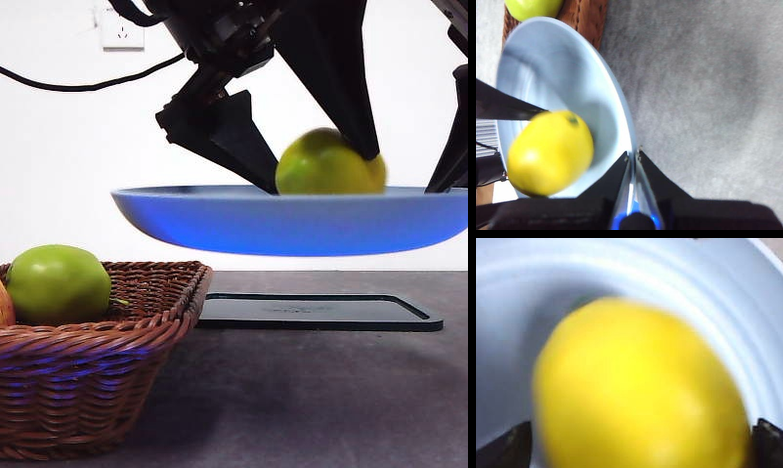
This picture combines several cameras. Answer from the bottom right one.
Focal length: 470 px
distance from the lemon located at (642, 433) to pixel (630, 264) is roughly 4.9 inches
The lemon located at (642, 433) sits 4.6 inches from the camera.
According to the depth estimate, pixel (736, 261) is 8.1 inches from the camera.
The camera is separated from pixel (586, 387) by 4.9 inches.
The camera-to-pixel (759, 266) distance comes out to 7.8 inches.
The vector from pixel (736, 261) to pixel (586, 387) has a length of 4.4 inches.
